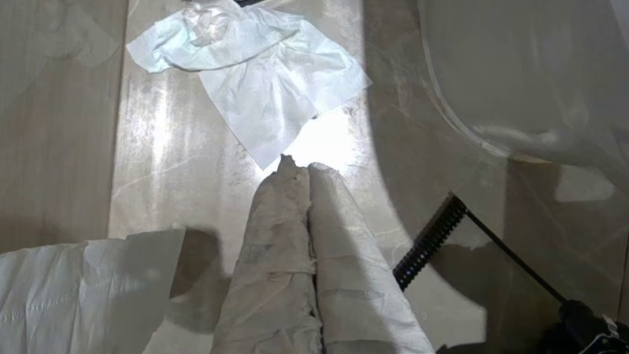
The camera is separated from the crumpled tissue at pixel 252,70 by 606 mm.
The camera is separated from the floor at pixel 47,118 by 410 mm.
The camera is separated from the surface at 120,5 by 578 mm.
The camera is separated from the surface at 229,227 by 600 mm.
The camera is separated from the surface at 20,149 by 370 mm.
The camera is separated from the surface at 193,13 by 594 mm.
